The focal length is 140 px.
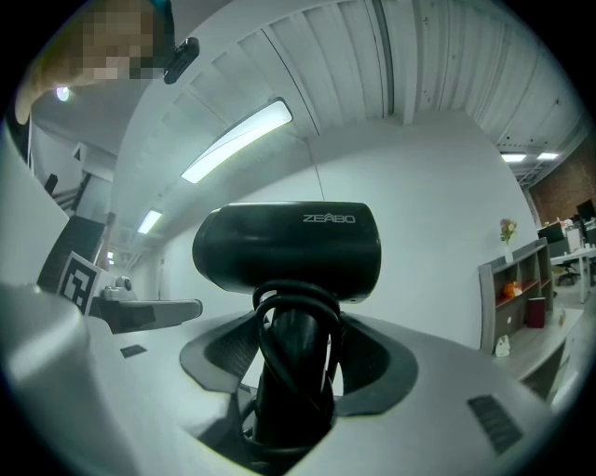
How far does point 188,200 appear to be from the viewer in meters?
1.887

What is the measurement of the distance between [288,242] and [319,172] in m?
1.246

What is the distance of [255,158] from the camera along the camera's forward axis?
144.3 centimetres

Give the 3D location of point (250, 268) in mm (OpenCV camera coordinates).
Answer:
(-32, 19, 90)

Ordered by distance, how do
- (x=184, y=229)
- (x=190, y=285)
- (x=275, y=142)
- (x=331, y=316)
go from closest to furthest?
(x=331, y=316) → (x=275, y=142) → (x=190, y=285) → (x=184, y=229)

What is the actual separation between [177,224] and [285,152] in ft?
8.483

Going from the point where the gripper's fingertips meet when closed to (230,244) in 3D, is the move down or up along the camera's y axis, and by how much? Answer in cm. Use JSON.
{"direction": "up", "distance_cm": 5.0}

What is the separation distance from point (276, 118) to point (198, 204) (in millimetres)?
1970

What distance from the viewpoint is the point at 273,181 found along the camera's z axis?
1.372 metres

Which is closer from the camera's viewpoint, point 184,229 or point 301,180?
point 301,180

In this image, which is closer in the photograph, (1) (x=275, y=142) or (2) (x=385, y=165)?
(2) (x=385, y=165)

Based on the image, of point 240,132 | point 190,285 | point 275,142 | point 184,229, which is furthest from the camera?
point 184,229

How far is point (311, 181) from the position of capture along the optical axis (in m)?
1.175

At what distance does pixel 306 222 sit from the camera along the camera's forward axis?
91mm

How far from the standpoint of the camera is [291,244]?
0.086m

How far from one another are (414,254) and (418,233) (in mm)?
139

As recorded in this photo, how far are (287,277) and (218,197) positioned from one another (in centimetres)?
212.1

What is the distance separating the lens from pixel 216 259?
87mm

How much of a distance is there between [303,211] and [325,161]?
1.294 meters

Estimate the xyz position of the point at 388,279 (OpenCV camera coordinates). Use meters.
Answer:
(0.567, 0.247, 0.780)

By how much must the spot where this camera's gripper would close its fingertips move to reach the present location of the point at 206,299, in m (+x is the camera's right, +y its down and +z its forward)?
(-1.156, 0.700, 1.401)

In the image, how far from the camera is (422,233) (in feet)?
2.424

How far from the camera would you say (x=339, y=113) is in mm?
1035

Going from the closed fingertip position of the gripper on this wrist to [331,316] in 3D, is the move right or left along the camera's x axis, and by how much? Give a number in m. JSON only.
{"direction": "right", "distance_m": 0.029}

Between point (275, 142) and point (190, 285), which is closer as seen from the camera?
point (275, 142)

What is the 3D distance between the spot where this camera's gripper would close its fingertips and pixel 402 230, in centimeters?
98.7

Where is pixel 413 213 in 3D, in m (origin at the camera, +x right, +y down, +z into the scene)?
(0.772, -0.182, 0.787)
